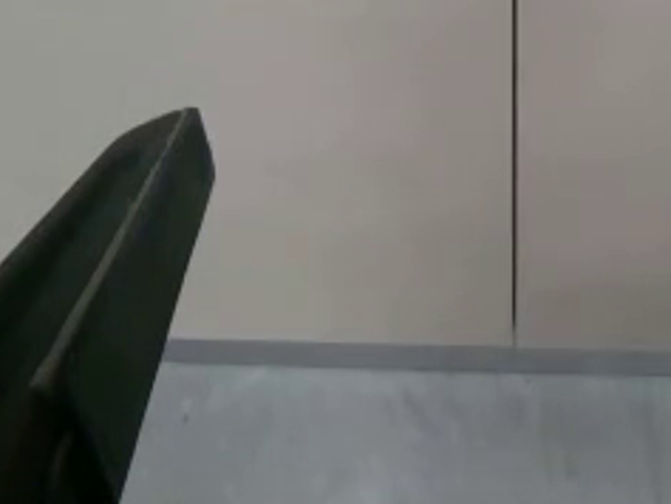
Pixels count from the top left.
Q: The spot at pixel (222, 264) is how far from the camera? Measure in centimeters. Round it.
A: 67
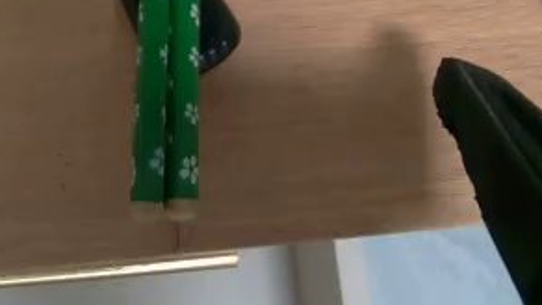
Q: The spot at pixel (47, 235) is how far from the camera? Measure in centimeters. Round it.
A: 14
